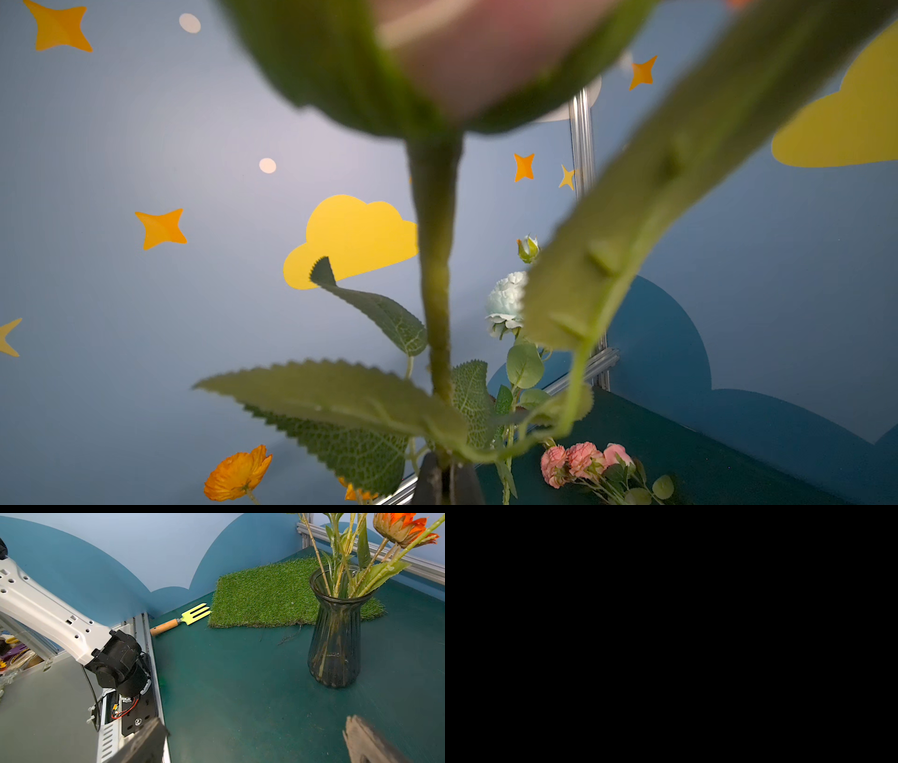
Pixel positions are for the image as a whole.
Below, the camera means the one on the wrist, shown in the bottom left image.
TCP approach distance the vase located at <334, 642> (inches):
9
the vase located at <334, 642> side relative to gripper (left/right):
right
